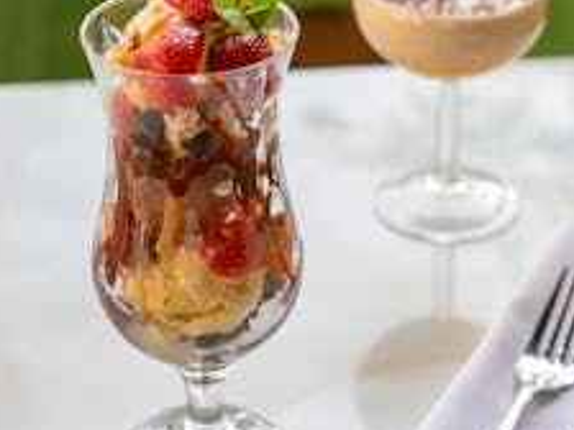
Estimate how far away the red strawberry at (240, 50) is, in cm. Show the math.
Endpoints: (208, 57), (272, 47)
Actual size ≈ 3.0 cm
Size in the image = √((272 - 208)² + (57 - 47)²) = 65 px
Focal length ≈ 1690 px
Depth = focal length · actual size / size in the image = 1690 · 3.0 / 65 = 78.0 cm
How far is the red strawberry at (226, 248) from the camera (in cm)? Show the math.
Endpoints: (204, 262), (258, 228)
Actual size ≈ 3.1 cm
Size in the image = √((258 - 204)² + (262 - 228)²) = 64 px
Depth = focal length · actual size / size in the image = 1690 · 3.1 / 64 = 81.9 cm
